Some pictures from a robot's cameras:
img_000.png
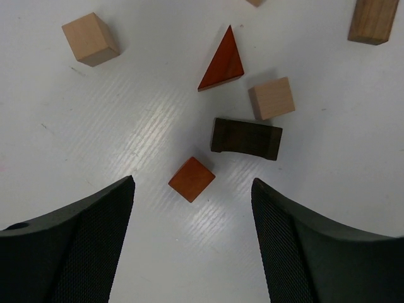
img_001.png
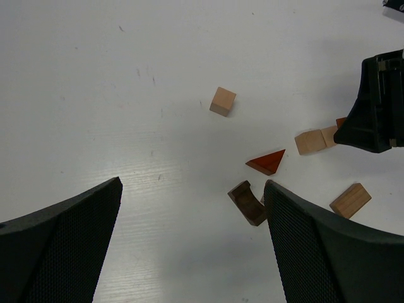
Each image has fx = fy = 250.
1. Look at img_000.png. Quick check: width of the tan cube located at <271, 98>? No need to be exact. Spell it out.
four centimetres
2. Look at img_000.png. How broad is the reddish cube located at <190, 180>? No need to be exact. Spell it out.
four centimetres
